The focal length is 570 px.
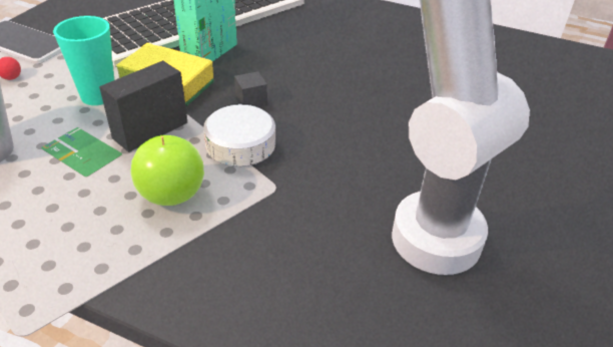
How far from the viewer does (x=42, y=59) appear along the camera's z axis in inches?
32.42

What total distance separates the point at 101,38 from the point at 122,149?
0.14 m

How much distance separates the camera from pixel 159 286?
53.6 cm

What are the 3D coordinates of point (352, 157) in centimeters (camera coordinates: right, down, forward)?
(5.6, -1.9, 69.0)

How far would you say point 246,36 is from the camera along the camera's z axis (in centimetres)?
91.1

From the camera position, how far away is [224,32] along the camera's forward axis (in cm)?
84.9

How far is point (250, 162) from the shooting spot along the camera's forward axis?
2.174 ft

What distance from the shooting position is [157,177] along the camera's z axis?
0.57 m

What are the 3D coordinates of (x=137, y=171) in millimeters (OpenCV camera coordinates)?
(-172, -2, 576)

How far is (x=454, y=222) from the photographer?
21.00 inches

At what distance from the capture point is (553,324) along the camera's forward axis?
1.704 feet

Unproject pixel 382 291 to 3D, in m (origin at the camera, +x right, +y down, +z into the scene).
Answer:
(0.073, 0.113, 0.541)

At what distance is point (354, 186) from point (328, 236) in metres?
0.09

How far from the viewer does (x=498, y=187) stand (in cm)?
66.0

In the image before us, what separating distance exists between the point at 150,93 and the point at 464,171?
37.8 centimetres
